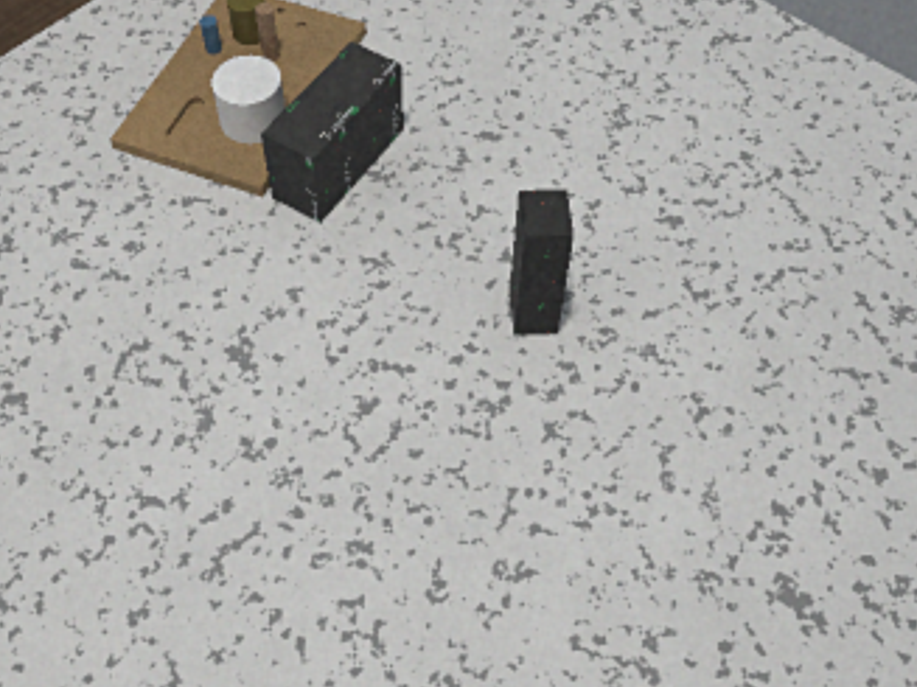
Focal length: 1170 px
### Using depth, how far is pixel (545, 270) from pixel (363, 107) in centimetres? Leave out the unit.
16

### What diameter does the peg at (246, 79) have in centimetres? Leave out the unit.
4

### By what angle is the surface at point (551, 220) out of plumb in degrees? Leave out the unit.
89

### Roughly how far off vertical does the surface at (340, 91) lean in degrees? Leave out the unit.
90

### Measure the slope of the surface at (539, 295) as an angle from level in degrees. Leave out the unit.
90

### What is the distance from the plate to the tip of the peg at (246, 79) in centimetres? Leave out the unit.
4

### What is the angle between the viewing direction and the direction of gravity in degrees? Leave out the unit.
32

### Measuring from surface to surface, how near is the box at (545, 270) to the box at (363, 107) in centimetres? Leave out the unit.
12

